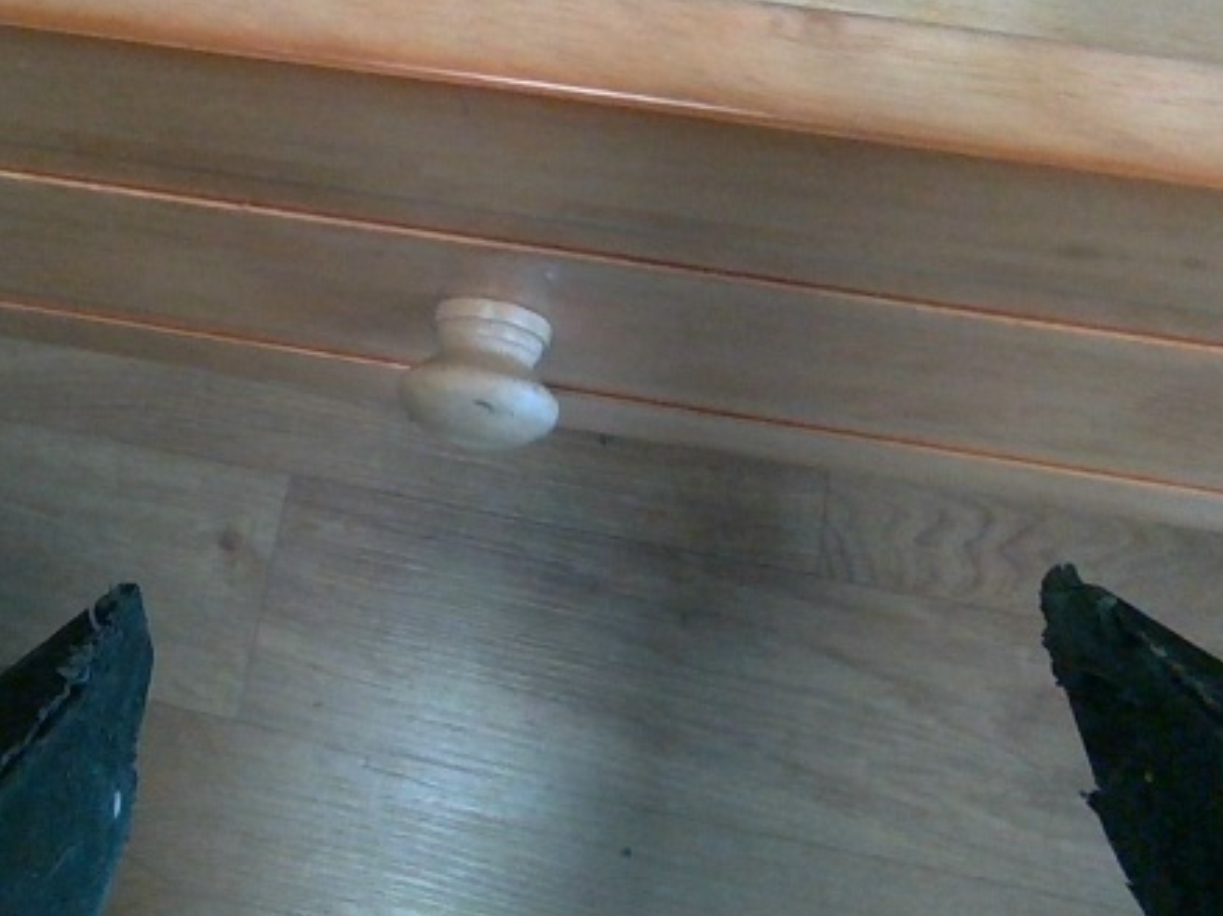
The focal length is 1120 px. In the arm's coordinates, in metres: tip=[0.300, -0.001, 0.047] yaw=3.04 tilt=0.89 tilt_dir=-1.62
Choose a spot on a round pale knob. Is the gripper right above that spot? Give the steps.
Round pale knob: at (476, 395)
Where the gripper would land: (562, 755)
Gap right in the picture: about -0.013 m
Gap up in the picture: about 0.040 m
Picture right, in the arm's axes = (cos(yaw), sin(yaw)) = (cos(3.04), sin(3.04)) = (-0.995, 0.101)
Picture up, in the arm's axes = (-sin(yaw), cos(yaw)) = (-0.101, -0.995)
Move = gap right * picture right + gap up * picture up = -0.013 * (-0.995, 0.101) + 0.040 * (-0.101, -0.995) = (0.009, -0.041) m
Goal = tip + move = (0.300, -0.001) + (0.009, -0.041) = (0.309, -0.042) m
Distance to move = sqrt(0.009^2 + (-0.041)^2) = 0.042 m
Lined up (within 0.02 m)? 0.042 >= 0.02, so no
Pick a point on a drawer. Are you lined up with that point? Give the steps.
Drawer: at (1034, 392)
Where the gripper would land: (562, 755)
Gap right in the picture: about 0.069 m
Gap up in the picture: about 0.041 m
Picture right, in the arm's axes = (cos(yaw), sin(yaw)) = (cos(3.04), sin(3.04)) = (-0.995, 0.101)
Picture up, in the arm's axes = (-sin(yaw), cos(yaw)) = (-0.101, -0.995)
Move = gap right * picture right + gap up * picture up = 0.069 * (-0.995, 0.101) + 0.041 * (-0.101, -0.995) = (-0.073, -0.034) m
Goal = tip + move = (0.300, -0.001) + (-0.073, -0.034) = (0.227, -0.035) m
Distance to move = sqrt((-0.073)^2 + (-0.034)^2) = 0.081 m
Lined up (within 0.02 m)? 0.081 >= 0.02, so no
